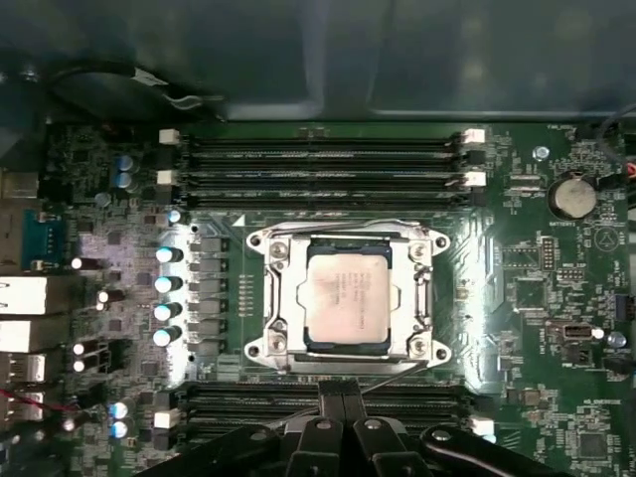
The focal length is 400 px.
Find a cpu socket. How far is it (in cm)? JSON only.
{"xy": [350, 283], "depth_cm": 19.2}
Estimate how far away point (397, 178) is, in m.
0.20
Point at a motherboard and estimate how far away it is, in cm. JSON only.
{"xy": [250, 262], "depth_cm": 20.2}
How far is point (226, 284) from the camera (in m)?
0.20
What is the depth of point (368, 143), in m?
0.20
